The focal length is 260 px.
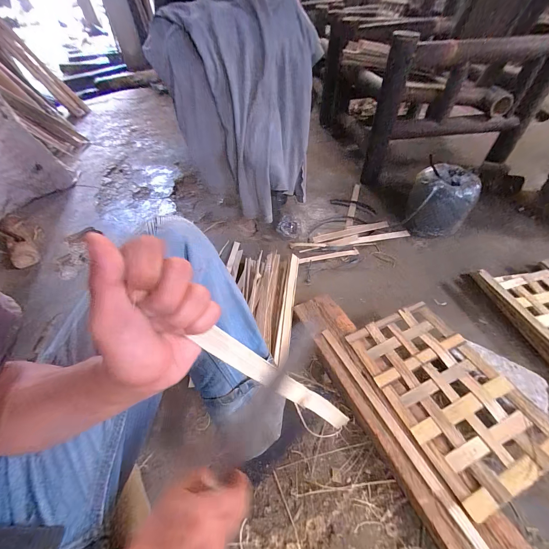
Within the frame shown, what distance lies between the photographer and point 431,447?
470mm

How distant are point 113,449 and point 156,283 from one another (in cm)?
26.6

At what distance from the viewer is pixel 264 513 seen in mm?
458

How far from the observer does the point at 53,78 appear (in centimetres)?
180.3

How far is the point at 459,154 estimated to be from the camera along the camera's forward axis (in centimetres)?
109.8

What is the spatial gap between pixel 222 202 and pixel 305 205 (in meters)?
0.353

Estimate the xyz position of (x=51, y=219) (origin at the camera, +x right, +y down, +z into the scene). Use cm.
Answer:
(-92.4, -22.8, 107.5)

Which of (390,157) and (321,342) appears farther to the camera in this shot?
(390,157)

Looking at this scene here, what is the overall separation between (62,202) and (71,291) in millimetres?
586

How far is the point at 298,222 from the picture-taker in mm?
958

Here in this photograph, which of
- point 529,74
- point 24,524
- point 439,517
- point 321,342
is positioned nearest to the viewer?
point 24,524

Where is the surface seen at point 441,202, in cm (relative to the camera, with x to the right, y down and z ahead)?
(51.4, -22.0, 79.8)

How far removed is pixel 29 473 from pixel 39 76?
255.7cm

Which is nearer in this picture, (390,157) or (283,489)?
(283,489)

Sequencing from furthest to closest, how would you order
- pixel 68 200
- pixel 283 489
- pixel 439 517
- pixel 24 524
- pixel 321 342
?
pixel 68 200 > pixel 321 342 > pixel 283 489 > pixel 439 517 > pixel 24 524

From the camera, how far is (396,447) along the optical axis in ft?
1.541

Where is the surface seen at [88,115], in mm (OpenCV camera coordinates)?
(-1363, -1164, 1899)

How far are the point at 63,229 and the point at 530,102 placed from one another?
1812mm

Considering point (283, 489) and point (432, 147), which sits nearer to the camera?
point (283, 489)

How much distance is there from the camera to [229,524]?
0.254 meters

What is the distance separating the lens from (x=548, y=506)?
17.36 inches

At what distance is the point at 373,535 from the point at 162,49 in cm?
104.0

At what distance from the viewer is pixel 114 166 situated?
138.6 centimetres
